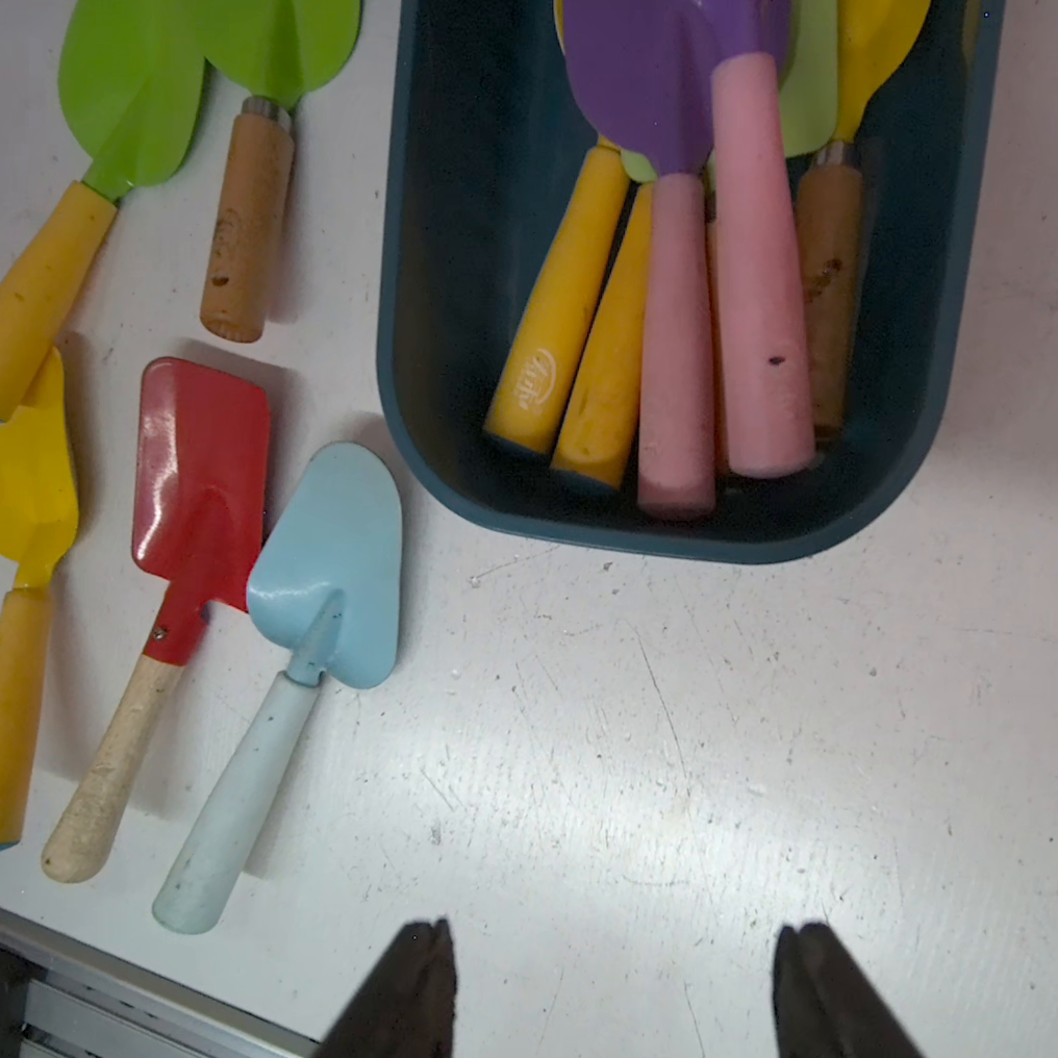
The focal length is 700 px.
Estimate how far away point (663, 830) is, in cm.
27.2
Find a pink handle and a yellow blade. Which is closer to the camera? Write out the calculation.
Pink handle: at (762, 331), depth ≈ 19.6 cm
Yellow blade: at (13, 457), depth ≈ 31.5 cm
Comparison: 19.6 < 31.5
Closer: pink handle
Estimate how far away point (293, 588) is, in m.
0.294
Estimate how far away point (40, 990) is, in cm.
34.1
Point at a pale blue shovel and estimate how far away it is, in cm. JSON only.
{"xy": [325, 575], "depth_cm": 29.0}
